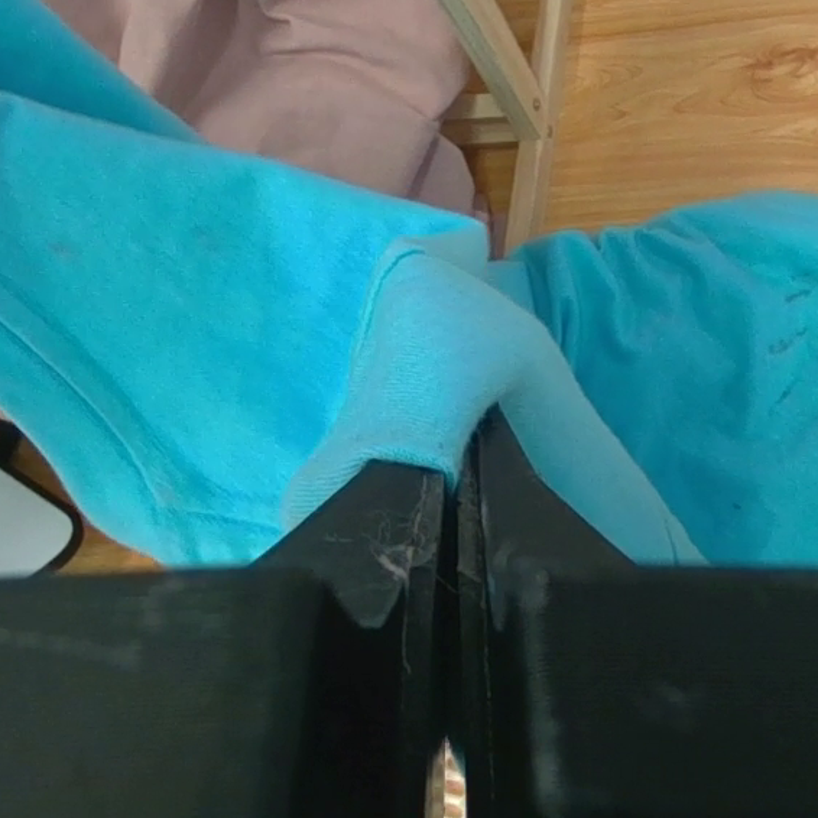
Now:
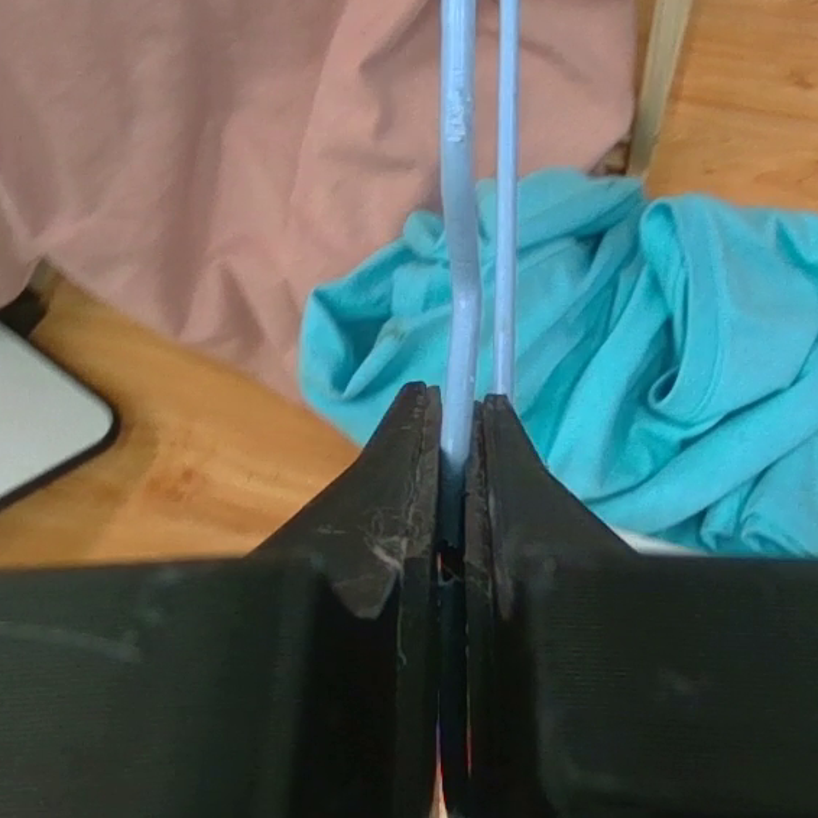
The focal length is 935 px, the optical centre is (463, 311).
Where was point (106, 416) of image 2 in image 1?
[68, 521]
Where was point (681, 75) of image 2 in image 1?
[578, 12]
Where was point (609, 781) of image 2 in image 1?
on the gripper
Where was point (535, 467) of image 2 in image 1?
on the gripper
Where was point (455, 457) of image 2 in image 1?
on the gripper
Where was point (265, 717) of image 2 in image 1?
on the gripper
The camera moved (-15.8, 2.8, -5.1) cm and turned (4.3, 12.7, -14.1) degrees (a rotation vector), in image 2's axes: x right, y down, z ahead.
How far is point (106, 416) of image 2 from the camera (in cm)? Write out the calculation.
Match in image 1: (68, 521)
Lens distortion: small
Corrected for the turn = (68, 521) rotated by (-4.3, -12.7, 14.1) degrees = (-273, 483)
Disparity in x = -273 - 106 = -379 px
Pixels from centre = -273 - 463 = -736 px
Depth = (focal length × move right - pixels from centre × move ahead) / disparity = (935 × (-15.8) - (-736) × (-5.1)) / (-379) = (-14773 - 3753.6) / (-379) = -18526.6 / (-379) = 48.9 cm
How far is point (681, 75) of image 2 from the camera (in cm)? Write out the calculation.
Match in image 1: (578, 12)
Lens distortion: small
Corrected for the turn = (578, 12) rotated by (-4.3, -12.7, 14.1) degrees = (431, 101)
Disparity in x = 431 - 681 = -250 px
Pixels from centre = 431 - 463 = -32 px
Depth = (focal length × move right - pixels from centre × move ahead) / disparity = (935 × (-15.8) - (-32) × (-5.1)) / (-250) = (-14773 - 163.2) / (-250) = -14936.2 / (-250) = 59.7 cm
